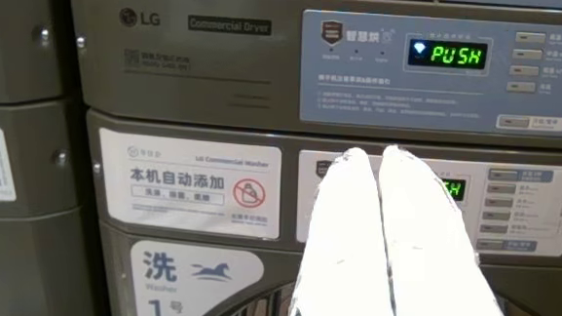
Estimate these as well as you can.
Q1. Quick one: the point at (245,299) or the point at (540,131), which is farther out from the camera?
A1. the point at (245,299)

Q2. Looking at this photo, what's the depth of the point at (182,155)?
A2. 25.6 inches

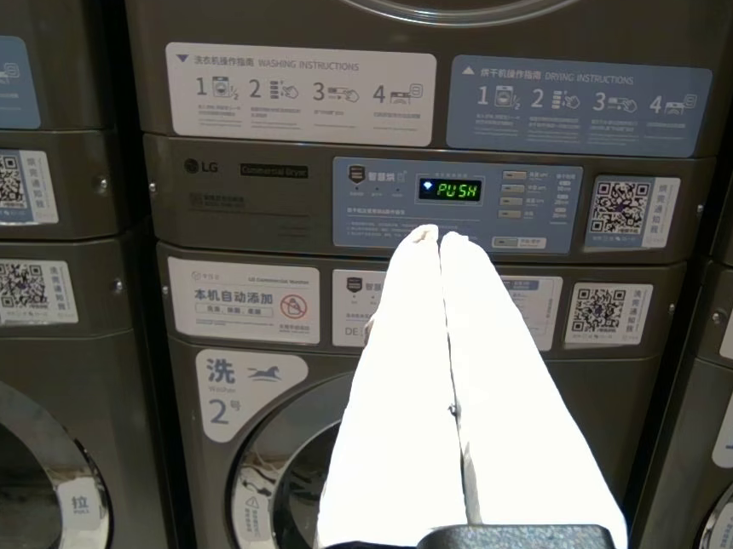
Q3. Looking at this photo, what's the depth of the point at (41,3)?
A3. 23.7 inches

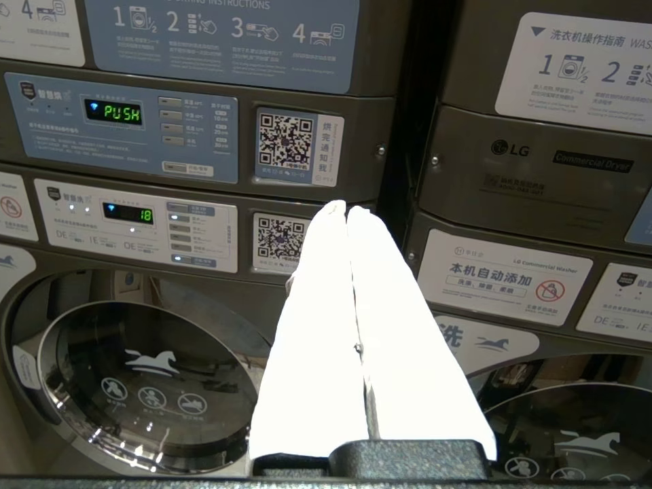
Q4. Looking at this photo, what's the depth of the point at (524,375)?
A4. 25.8 inches

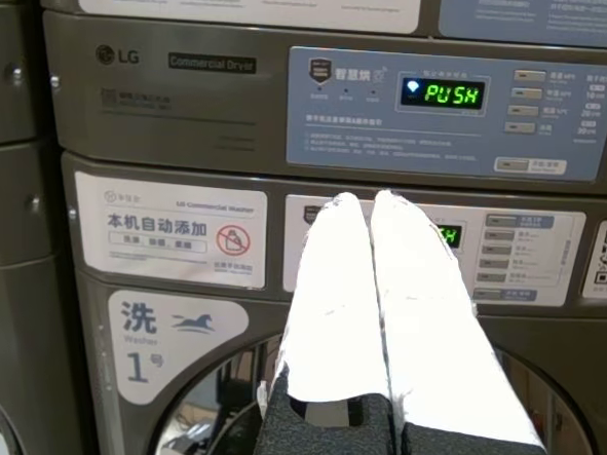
Q5. Looking at this photo, what's the depth of the point at (283,99)?
A5. 23.0 inches

